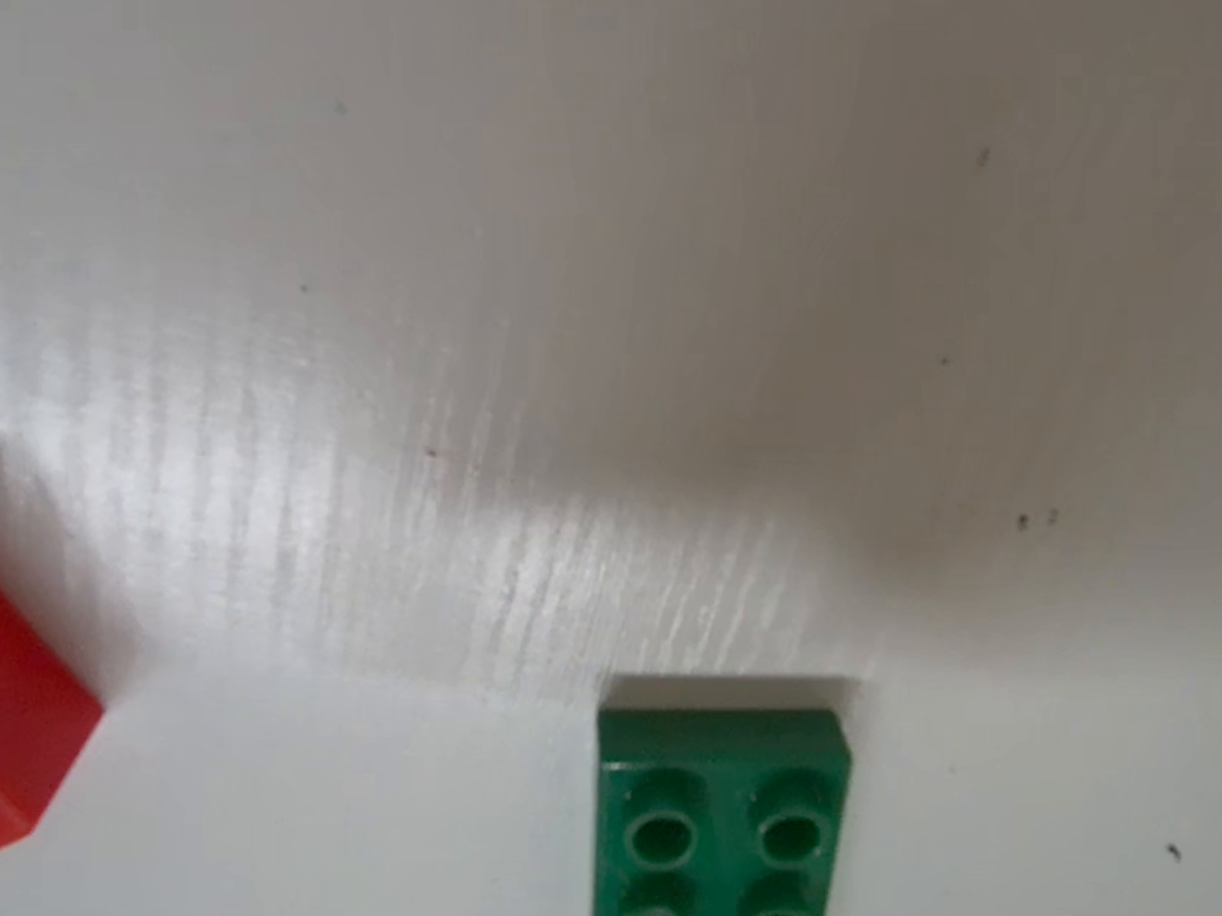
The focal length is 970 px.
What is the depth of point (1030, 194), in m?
0.106
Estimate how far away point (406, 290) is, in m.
0.105
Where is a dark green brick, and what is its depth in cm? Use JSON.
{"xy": [717, 908], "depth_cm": 12.9}
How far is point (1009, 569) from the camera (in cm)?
12.6
